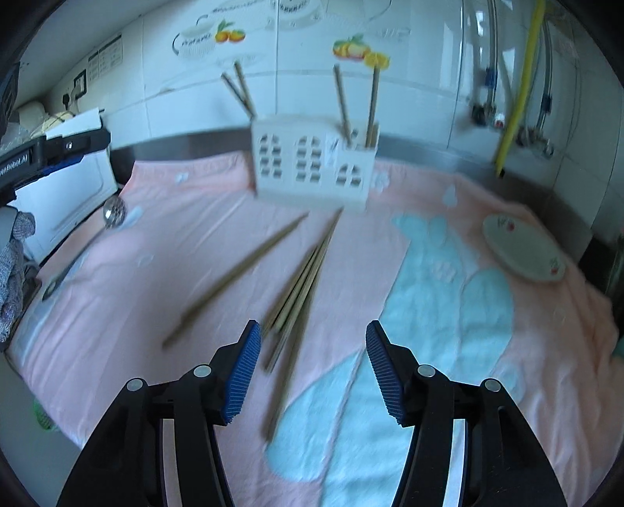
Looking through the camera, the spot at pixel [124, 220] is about 0.352 m away.
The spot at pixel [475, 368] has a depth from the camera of 0.180 m.
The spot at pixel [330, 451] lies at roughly 0.137 m from the camera.
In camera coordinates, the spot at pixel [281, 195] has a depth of 0.381 m.
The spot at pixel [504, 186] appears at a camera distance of 0.354 m.
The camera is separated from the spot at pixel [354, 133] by 0.341 m.
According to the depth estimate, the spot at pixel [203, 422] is 0.051 m from the camera.
